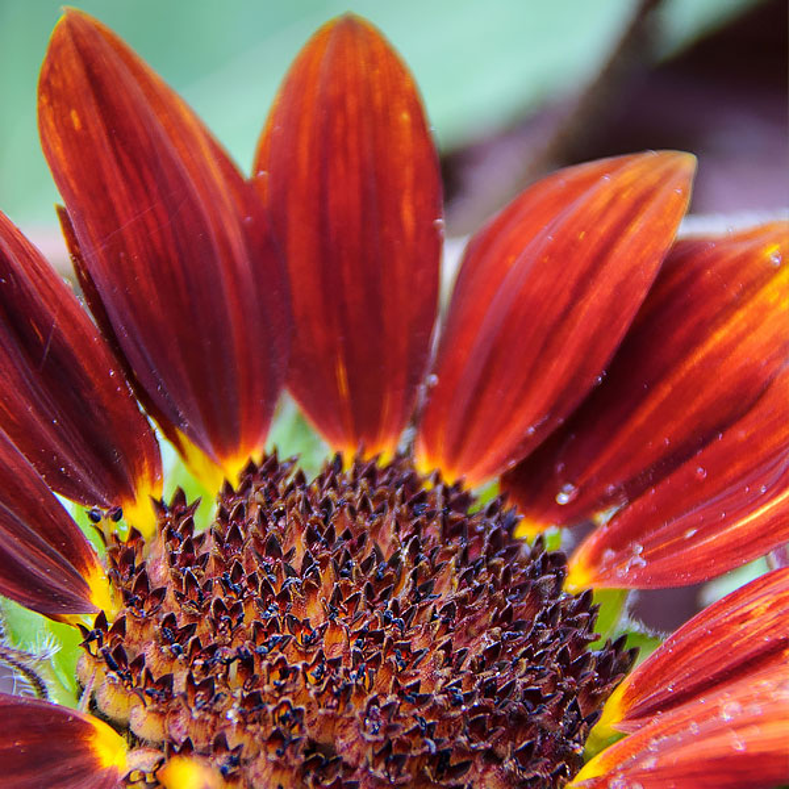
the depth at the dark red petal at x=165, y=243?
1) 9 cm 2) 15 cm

2)

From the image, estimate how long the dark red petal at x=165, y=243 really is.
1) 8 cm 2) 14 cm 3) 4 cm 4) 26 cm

3)

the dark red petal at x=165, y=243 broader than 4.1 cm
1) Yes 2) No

2)

